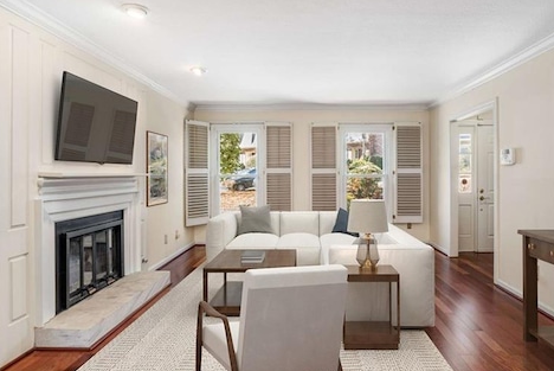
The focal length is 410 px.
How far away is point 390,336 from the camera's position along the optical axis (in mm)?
2954

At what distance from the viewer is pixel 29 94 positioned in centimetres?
310

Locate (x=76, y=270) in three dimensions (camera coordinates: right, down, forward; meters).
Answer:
(-1.75, 0.75, 3.73)

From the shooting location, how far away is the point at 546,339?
2756 millimetres

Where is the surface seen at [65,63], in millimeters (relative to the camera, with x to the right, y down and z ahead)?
(-1762, -1023, 3568)

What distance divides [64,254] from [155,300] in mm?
1070

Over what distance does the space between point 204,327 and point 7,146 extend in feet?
5.94

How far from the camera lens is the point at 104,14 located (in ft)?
10.5

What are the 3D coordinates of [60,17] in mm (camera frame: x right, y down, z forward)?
(-1652, -1292, 3272)

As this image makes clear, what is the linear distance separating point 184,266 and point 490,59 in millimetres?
4529

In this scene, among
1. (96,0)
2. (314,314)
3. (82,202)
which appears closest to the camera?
(314,314)

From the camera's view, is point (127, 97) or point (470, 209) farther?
point (470, 209)

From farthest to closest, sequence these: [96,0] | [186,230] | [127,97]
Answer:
[186,230] > [127,97] > [96,0]

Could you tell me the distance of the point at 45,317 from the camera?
3.22 metres

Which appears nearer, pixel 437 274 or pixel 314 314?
pixel 314 314

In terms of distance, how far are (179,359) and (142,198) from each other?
257cm

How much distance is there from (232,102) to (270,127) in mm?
753

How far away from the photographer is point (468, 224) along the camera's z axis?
254 inches

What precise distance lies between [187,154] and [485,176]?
4.81 metres

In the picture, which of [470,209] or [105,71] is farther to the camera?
[470,209]

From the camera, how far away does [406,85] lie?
17.9 ft

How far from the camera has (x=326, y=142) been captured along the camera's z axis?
7001 millimetres

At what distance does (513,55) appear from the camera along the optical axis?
3955 mm
